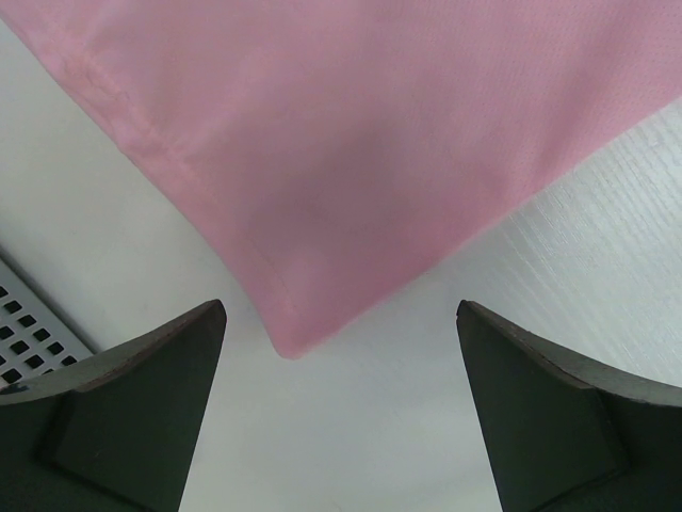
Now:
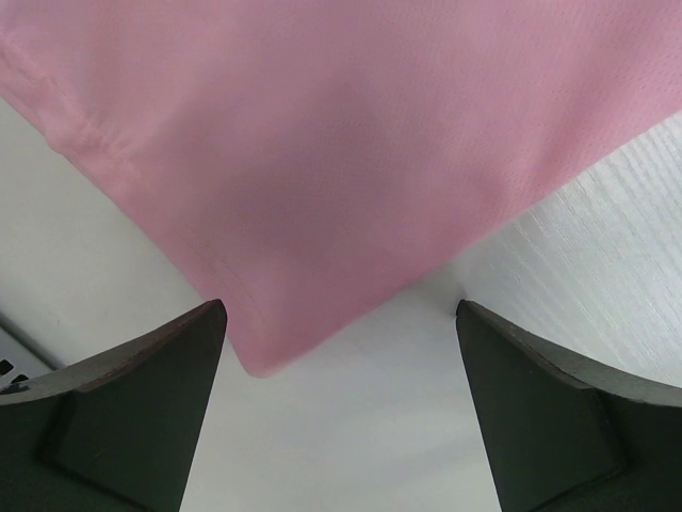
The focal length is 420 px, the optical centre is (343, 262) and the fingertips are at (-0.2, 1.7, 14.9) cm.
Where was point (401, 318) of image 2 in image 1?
[410, 317]
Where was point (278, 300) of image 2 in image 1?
[308, 288]
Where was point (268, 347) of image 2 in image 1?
[296, 330]
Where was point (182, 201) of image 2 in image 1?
[227, 198]
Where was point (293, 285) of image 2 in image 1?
[321, 275]
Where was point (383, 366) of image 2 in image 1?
[393, 362]
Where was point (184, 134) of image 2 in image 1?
[232, 140]
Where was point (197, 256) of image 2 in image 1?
[238, 248]
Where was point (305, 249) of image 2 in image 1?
[332, 243]
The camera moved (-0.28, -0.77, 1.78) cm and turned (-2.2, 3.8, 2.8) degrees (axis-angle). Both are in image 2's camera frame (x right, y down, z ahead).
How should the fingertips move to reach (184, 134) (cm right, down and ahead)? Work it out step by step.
Match in image 1: (232, 140)
Lens distortion: small
Without the rotation = (232, 140) rotated by (2.2, -3.8, -2.8) degrees = (194, 126)
Shift in x = 194 − 184 = 10 px
Pixels from centre = 194 − 343 = -149 px
Depth = (focal length × move right − pixels from centre × move ahead) ÷ shift = (420 × (-0.28) − (-149) × 1.78) ÷ 10 = (-117.6 − (-265.22)) ÷ 10 = 147.62 ÷ 10 = 14.8 cm
Right of the camera = (x − centre x) × depth ÷ focal length = (184 − 343) × 14.8 ÷ 420 = -5.6 cm
Down from the camera = (y − centre y) × depth ÷ focal length = (134 − 262) × 14.8 ÷ 420 = -4.5 cm
From the fingertips = (right, down, depth) − fingertips = (-5.6, -4.5, 14.8) − (-0.2, 1.7, 14.9) = (-5.4, -6.2, -0.1) cm
Between the fingers? no
